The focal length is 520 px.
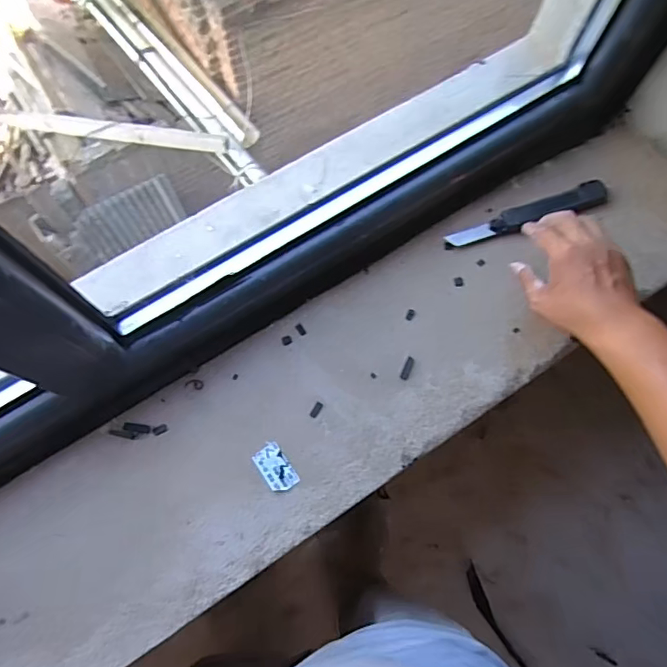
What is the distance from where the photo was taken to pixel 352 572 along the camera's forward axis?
1.21 metres

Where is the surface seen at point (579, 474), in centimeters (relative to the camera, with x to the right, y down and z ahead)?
(68.9, 39.6, 146.2)

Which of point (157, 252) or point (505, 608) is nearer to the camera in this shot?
point (157, 252)

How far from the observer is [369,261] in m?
0.61

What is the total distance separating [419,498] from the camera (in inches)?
52.06

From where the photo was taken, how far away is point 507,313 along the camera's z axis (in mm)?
608

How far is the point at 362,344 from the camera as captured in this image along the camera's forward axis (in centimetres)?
59.2

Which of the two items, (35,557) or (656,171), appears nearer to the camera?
(35,557)

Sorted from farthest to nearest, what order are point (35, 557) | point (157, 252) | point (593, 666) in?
point (593, 666), point (157, 252), point (35, 557)

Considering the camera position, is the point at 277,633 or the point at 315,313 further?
the point at 277,633

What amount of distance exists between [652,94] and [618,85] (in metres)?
0.04

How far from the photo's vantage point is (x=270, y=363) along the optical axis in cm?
58.6

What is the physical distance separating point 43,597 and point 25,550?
50mm

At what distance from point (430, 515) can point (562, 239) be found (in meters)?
0.99

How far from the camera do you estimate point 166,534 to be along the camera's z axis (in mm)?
531

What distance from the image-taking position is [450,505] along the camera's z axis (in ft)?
4.43

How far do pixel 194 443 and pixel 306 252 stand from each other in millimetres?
237

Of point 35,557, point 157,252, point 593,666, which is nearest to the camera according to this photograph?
point 35,557

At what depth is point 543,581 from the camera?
1.35 meters

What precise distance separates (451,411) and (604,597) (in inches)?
43.21

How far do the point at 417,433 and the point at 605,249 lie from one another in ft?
0.85

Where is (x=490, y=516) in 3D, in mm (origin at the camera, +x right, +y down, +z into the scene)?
(413, 481, 1369)

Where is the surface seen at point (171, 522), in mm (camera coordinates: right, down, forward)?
(-167, 193, 535)
